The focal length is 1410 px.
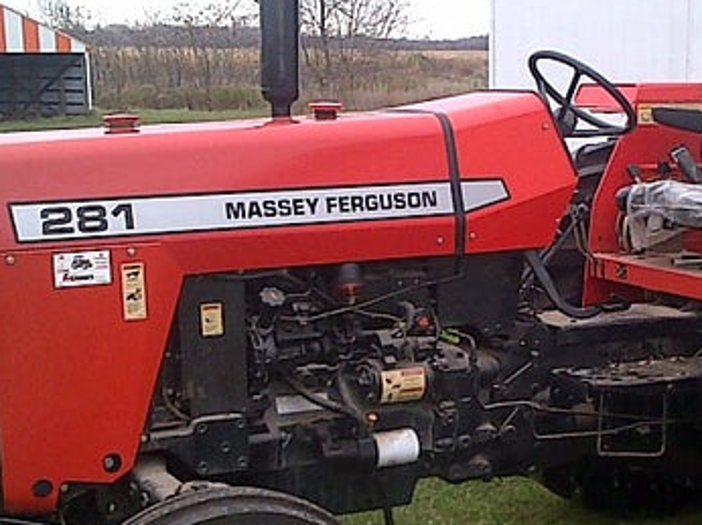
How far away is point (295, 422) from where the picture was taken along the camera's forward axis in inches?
124

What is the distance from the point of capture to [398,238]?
315cm

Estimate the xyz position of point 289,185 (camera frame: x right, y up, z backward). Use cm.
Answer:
(-13, 16, -302)

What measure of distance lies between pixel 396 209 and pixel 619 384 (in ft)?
2.41

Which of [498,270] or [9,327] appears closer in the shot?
[9,327]

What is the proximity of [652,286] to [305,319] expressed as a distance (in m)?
0.98

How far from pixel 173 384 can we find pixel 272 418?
23 centimetres

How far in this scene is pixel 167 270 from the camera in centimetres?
291

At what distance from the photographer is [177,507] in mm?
2663

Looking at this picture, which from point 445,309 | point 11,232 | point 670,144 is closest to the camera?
point 11,232

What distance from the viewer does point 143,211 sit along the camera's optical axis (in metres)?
2.89

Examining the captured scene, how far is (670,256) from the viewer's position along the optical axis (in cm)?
383

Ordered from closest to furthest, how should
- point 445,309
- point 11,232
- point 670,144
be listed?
point 11,232 < point 445,309 < point 670,144

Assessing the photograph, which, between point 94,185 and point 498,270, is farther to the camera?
point 498,270

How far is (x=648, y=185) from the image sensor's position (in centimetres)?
385

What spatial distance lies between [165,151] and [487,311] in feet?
2.96

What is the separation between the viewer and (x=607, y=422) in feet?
11.8

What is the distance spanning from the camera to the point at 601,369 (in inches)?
139

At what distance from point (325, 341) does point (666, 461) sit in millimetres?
1377

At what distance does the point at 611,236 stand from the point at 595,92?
67 centimetres

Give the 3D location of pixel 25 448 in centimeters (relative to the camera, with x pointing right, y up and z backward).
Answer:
(-64, -37, -286)

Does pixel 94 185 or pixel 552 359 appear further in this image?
pixel 552 359

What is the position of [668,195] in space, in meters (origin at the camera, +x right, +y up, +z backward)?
(0.84, 0.18, -3.70)
